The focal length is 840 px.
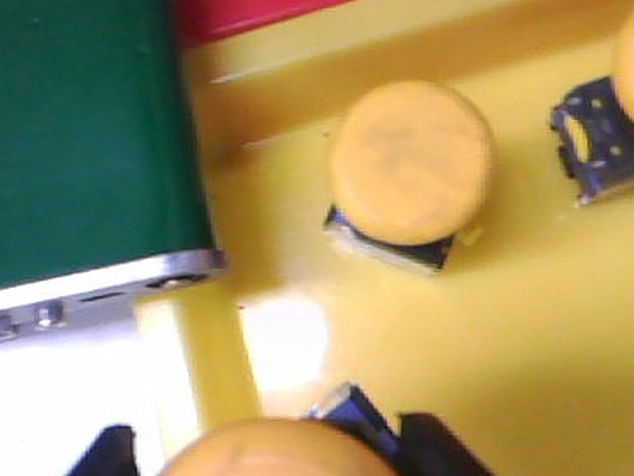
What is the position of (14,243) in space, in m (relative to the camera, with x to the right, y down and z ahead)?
(-0.074, 0.001, 0.202)

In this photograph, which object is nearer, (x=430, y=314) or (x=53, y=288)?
(x=53, y=288)

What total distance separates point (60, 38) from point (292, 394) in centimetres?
12.4

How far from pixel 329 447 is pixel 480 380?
16.7cm

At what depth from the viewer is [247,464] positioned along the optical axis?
9.4cm

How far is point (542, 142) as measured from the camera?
268 mm

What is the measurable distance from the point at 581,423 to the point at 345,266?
0.272ft

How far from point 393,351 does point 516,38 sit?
0.334 ft

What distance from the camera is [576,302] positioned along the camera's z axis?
258 mm

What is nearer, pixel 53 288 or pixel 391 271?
pixel 53 288

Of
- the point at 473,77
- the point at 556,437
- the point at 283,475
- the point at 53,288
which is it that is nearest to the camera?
the point at 283,475

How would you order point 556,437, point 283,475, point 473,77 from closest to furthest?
point 283,475, point 556,437, point 473,77

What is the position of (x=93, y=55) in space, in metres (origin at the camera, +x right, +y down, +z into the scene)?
(-0.056, -0.046, 0.209)

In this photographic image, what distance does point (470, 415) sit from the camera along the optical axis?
254 millimetres

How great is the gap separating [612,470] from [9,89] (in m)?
0.197

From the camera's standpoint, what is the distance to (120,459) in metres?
0.099

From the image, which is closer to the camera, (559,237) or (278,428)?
(278,428)

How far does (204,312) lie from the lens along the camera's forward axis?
0.247 m

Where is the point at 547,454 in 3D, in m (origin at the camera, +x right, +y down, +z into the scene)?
(0.067, 0.063, 0.251)

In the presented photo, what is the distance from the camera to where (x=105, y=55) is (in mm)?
209

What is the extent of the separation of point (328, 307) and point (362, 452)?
16.4cm

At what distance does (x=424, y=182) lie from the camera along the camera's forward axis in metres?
0.190

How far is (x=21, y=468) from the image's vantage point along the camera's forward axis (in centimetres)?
26.3
